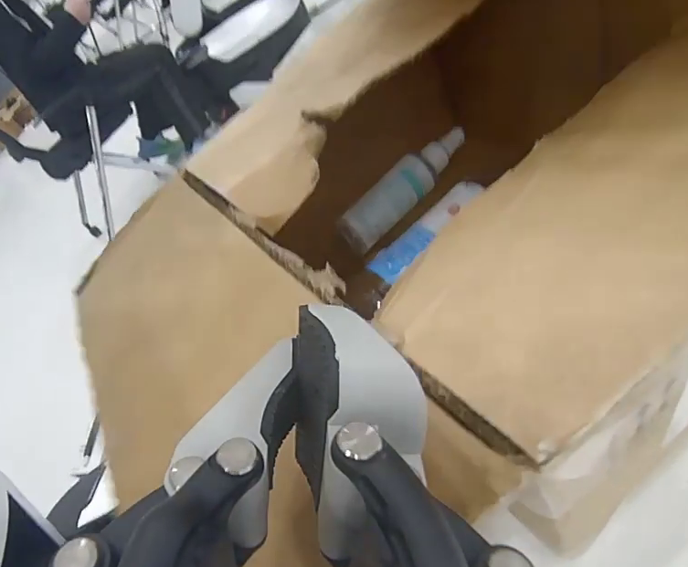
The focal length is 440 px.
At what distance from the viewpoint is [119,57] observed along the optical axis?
5.879 ft

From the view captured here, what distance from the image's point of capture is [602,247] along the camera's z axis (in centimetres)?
14.7

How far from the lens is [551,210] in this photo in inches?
6.67

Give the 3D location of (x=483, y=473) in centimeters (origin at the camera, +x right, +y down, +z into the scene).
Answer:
(3.7, 5.1, 11.6)

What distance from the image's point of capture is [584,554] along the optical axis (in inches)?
8.41

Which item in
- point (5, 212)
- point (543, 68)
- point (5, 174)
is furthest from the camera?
point (5, 174)

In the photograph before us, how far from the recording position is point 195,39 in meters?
2.202

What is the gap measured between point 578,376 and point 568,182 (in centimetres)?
8.6

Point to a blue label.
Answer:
(416, 242)

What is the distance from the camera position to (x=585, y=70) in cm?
29.8

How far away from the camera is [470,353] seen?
140 mm

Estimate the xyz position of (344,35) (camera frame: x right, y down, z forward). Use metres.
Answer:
(-0.003, -0.167, 0.317)

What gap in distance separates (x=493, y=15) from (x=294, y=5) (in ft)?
6.926

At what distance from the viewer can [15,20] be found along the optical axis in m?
1.376

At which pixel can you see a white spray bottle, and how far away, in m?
(399, 187), 0.389 m

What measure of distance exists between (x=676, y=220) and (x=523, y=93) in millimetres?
241

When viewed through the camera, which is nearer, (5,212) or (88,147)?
(88,147)

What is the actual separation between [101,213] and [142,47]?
0.885 m

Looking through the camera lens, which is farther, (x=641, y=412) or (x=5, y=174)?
(x=5, y=174)
